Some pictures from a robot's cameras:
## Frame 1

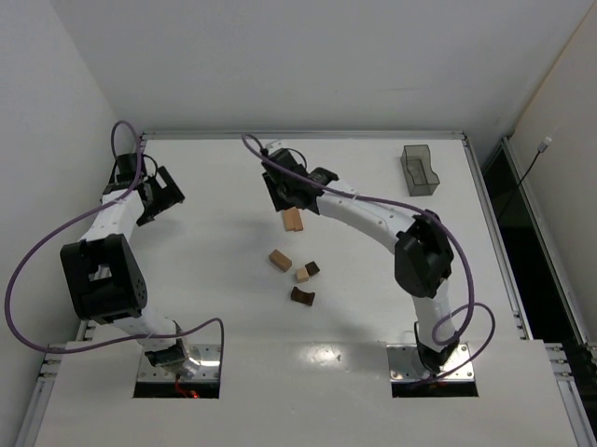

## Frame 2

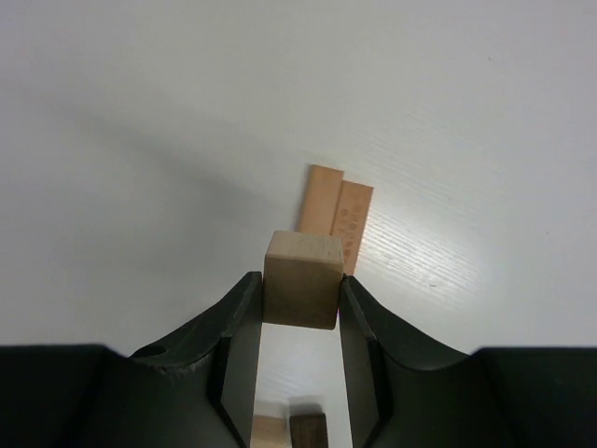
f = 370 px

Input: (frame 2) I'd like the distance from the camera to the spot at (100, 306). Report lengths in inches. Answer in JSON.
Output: {"result_in": 11.5}
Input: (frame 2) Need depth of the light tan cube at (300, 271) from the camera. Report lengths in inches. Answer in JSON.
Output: {"result_in": 5.4}
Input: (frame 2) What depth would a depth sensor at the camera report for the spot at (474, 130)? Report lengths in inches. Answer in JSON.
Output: {"result_in": 11.7}
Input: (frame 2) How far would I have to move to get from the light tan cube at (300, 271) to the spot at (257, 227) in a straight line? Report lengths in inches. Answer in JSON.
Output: {"result_in": 6.4}
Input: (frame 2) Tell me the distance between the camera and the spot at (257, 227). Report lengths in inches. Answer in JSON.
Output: {"result_in": 11.5}
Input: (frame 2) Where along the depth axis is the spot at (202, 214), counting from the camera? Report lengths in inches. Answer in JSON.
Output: {"result_in": 11.4}
